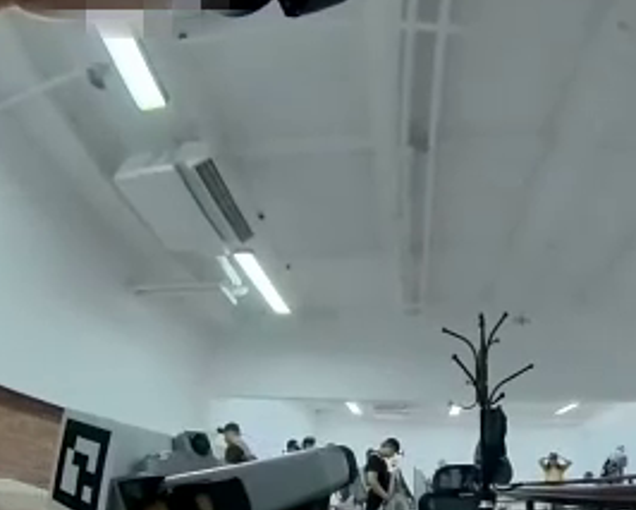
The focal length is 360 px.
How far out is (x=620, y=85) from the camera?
2.374 meters

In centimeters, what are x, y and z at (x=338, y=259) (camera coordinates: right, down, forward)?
(26.8, 6.0, 508.0)

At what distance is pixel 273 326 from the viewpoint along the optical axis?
6.445 meters

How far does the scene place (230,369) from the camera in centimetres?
636.9

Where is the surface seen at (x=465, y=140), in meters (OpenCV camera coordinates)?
(1.345, -1.182, 3.378)

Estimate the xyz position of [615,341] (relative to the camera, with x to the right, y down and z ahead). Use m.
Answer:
(4.906, 1.250, 4.513)

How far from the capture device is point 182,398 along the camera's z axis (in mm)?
5722

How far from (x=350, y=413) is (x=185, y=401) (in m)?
2.762

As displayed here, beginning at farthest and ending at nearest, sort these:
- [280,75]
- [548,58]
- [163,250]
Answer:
[163,250]
[280,75]
[548,58]

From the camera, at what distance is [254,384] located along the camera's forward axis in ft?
20.187

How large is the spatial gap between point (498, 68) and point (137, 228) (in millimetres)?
4332

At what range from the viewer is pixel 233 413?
20.544ft

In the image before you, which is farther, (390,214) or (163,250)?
(163,250)

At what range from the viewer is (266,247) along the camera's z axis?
16.743 feet

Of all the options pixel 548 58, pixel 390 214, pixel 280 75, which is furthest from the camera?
pixel 390 214

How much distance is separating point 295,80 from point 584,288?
4825 millimetres

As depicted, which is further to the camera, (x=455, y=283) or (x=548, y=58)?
(x=455, y=283)

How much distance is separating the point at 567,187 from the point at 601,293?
2.421m

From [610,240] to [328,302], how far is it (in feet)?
14.347

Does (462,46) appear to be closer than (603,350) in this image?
Yes

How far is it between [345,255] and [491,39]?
10.197ft

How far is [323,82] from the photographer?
3.206 m

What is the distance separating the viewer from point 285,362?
20.156 feet
